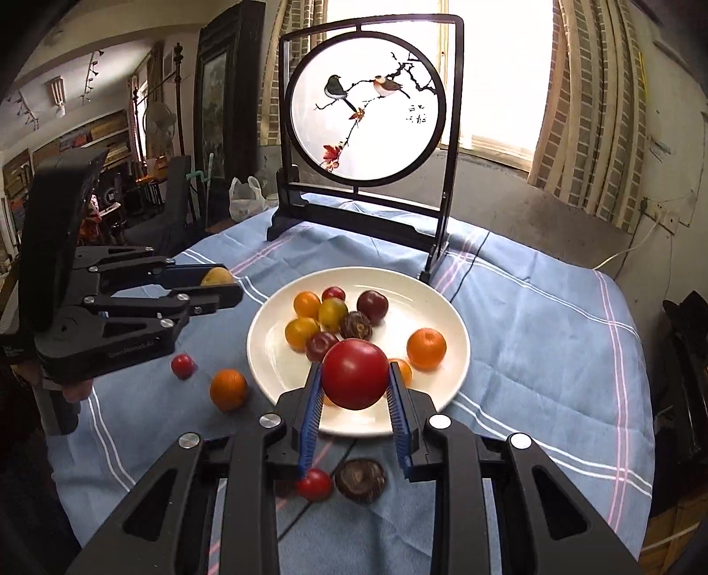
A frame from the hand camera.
[request] From this vantage point, how far off is pixel (x=505, y=365)?
[reply] That's 30.6 cm.
[request] Give an estimate of the distance between pixel (x=170, y=137) and pixel (x=147, y=169).
[reply] Estimated: 129.2 cm.
[request] By what amount is pixel (x=320, y=276) deeper than pixel (x=134, y=357)?
[reply] 29.7 cm more distance.
[request] Between pixel (x=510, y=122) and pixel (x=297, y=362), which is at greater depth?
[reply] Pixel (x=510, y=122).
[request] Pixel (x=147, y=169) and pixel (x=170, y=137): which of them is farther from the lens?
[reply] Pixel (x=147, y=169) is more distant.
[request] What's the length of the vector from pixel (x=320, y=276) to pixel (x=505, y=365)?
[reply] Close to 28.5 cm.
